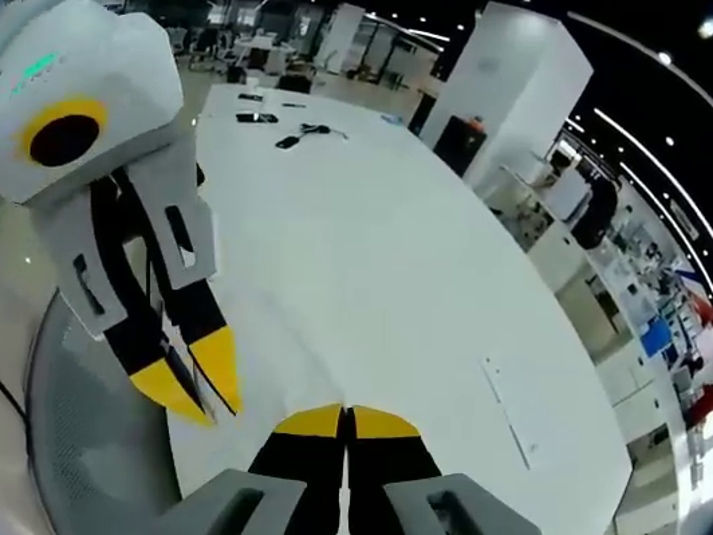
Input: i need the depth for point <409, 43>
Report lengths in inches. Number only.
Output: 188.4
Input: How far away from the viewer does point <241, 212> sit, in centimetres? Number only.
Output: 57.0
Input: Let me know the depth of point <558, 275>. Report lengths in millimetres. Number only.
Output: 2142
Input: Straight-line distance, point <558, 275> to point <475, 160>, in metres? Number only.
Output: 1.483
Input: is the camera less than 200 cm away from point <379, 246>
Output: Yep.
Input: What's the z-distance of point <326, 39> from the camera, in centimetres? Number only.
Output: 449.8
